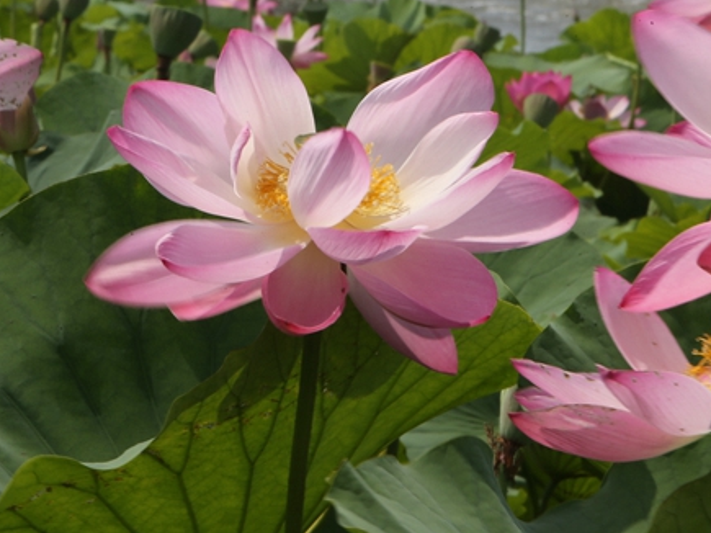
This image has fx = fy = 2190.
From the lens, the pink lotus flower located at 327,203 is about 1088 millimetres away.
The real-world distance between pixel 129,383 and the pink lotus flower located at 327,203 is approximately 169 millimetres.
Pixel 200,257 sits 1081 millimetres from the camera.
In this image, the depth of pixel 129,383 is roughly 1170 millimetres.
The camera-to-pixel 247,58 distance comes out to 1116 millimetres.
